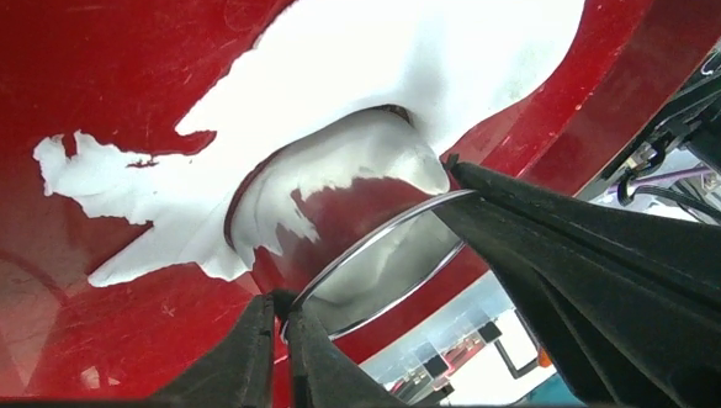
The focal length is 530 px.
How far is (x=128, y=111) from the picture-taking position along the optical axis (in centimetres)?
9.9

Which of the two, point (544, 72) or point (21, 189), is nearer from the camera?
point (21, 189)

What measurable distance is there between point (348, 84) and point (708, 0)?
0.14 m

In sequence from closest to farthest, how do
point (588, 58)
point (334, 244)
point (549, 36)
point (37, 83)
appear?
point (37, 83), point (334, 244), point (549, 36), point (588, 58)

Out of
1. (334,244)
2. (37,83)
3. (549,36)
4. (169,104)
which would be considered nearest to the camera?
(37,83)

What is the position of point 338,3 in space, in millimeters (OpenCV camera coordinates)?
(-5, -41, 111)

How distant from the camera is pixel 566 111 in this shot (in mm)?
252

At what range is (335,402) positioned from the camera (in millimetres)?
74

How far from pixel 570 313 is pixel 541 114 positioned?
0.11 meters

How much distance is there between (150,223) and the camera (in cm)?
12.8

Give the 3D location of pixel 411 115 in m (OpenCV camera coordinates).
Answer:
(0.014, -0.025, 0.160)

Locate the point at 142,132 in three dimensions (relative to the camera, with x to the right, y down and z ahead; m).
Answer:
(-0.045, -0.015, 0.105)

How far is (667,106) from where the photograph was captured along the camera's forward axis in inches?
16.28

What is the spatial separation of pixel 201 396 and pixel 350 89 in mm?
84

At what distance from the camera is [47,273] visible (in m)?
0.12

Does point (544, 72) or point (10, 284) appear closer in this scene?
point (10, 284)

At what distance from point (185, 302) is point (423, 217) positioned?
0.271 ft

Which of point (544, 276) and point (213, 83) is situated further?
point (544, 276)

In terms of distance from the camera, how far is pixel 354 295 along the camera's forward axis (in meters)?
0.17

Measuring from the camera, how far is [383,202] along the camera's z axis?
136 mm

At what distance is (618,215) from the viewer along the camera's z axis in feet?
0.43

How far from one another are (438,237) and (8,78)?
0.420ft

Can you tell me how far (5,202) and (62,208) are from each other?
13mm
